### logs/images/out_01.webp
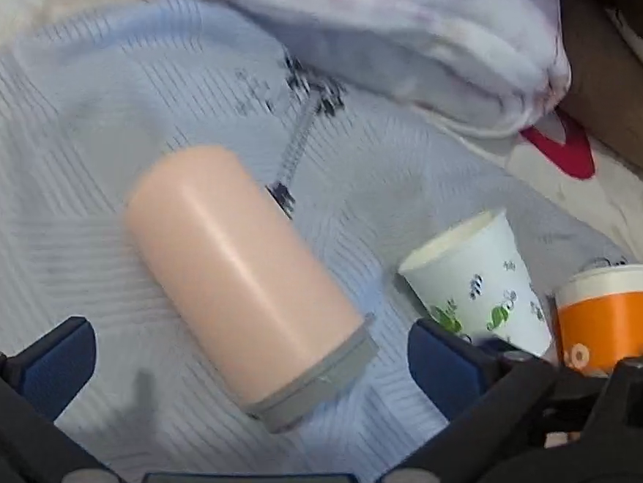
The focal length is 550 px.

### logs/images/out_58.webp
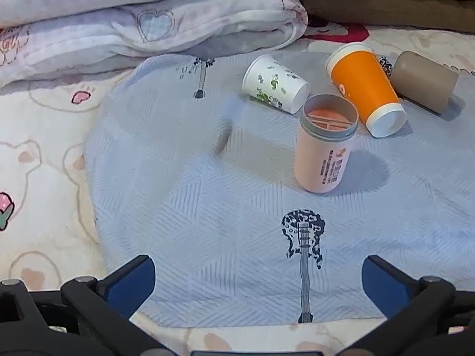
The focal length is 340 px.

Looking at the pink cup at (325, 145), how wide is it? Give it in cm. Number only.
6

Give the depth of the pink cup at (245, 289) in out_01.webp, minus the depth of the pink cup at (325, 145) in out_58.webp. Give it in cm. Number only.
-13

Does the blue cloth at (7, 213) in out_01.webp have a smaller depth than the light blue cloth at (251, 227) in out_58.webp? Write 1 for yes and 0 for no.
1

